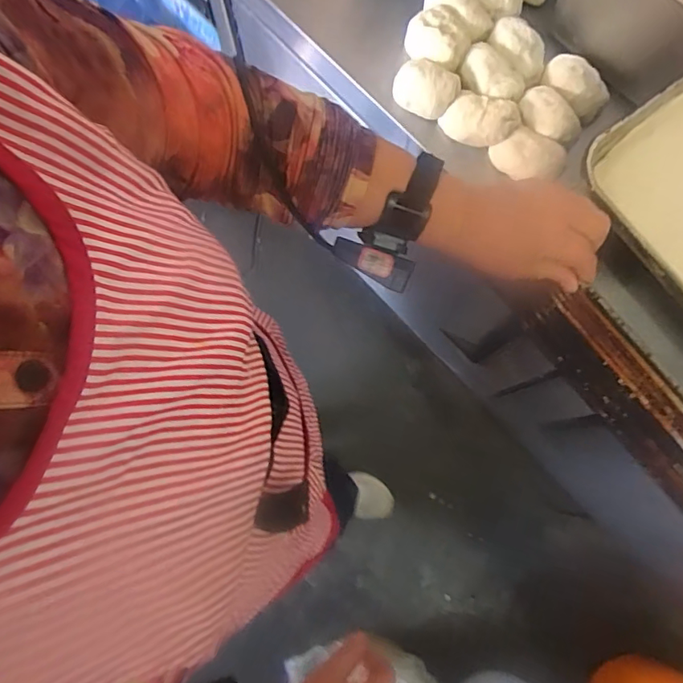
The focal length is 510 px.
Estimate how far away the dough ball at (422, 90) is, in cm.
61.0
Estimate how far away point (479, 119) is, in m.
0.58
